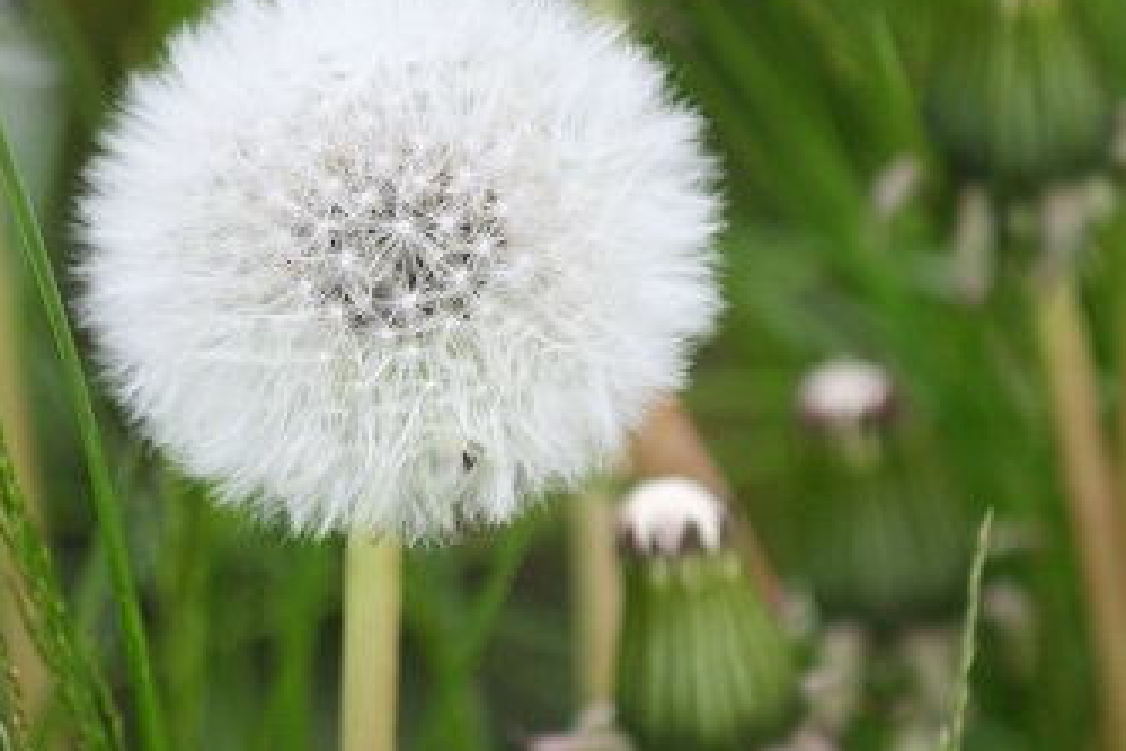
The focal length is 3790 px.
Q1. Could you check if the spot at pixel (x=1049, y=715) is closer to the camera than 0.5 m? True or false?
A1. true

Q2. Need to know how much deeper the dandelion stem @ (x=1, y=370) is than the spot at pixel (x=640, y=657).
A2. Compared with the spot at pixel (x=640, y=657), the dandelion stem @ (x=1, y=370) is farther from the lens by 0.052 m.

Q3. Identify the one closer to the camera: the thin green stem @ (x=140, y=661) or the spot at pixel (x=833, y=515).
A3. Of the thin green stem @ (x=140, y=661) and the spot at pixel (x=833, y=515), the camera is closer to the thin green stem @ (x=140, y=661).

Q4. How far away does the white dandelion puff @ (x=397, y=245) sit from the point where this was shot?
A4. The estimated depth of the white dandelion puff @ (x=397, y=245) from the camera is 0.248 m.

Q5. What is the distance between the camera and the spot at pixel (x=410, y=492)?
A5. The estimated depth of the spot at pixel (x=410, y=492) from the camera is 0.248 m.

